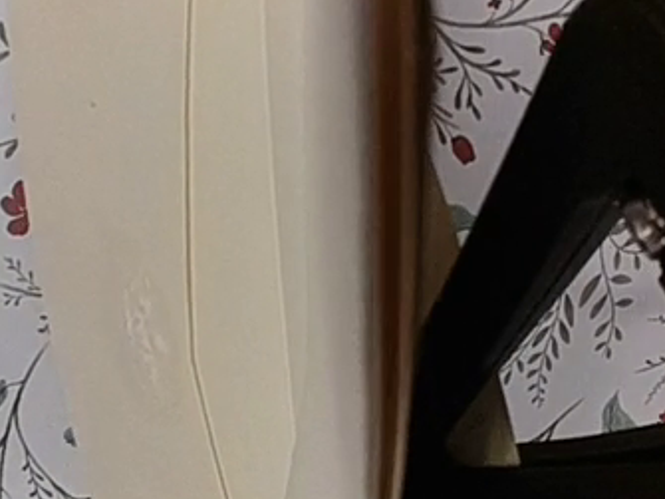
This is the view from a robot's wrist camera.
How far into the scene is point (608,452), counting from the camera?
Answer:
8.4 cm.
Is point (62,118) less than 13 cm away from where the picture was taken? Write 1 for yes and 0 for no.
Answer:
0
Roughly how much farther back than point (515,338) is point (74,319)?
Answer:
13.3 cm.
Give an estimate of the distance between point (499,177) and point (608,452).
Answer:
4.2 cm.
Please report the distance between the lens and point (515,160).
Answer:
6.7 cm.
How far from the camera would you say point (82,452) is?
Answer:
23.3 cm.
